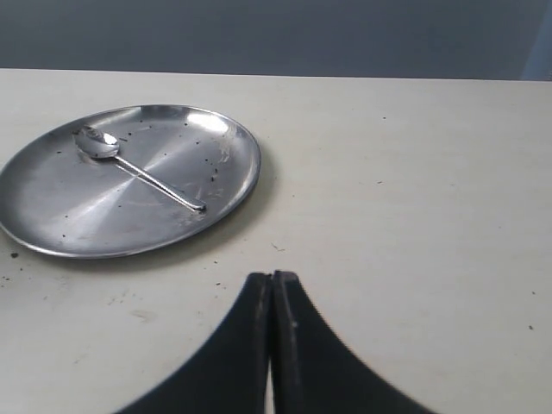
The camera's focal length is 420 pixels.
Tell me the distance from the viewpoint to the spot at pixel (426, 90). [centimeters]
Looks like 60.9cm.
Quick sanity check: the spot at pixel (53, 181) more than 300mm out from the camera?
Yes
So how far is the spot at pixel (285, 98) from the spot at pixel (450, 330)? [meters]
roughly 0.388m
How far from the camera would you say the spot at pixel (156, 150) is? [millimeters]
I'd say 484mm.
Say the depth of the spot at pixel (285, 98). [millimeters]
It's roughly 596mm from the lens.
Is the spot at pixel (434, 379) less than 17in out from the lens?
Yes
